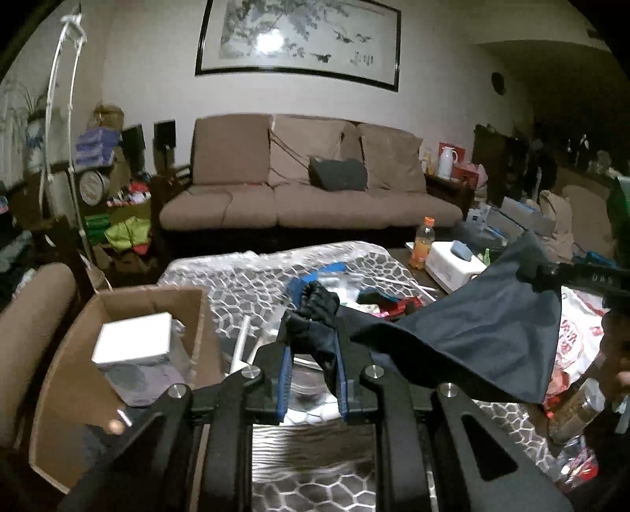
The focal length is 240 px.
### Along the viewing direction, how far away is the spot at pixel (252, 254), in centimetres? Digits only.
67.3

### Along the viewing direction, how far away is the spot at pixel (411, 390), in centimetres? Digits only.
7.3

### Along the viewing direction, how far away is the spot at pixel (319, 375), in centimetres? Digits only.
29.9

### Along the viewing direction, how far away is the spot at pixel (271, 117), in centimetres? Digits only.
143.6

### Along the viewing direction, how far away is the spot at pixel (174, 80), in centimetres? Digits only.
124.1

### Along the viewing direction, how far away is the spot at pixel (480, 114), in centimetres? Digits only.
192.3

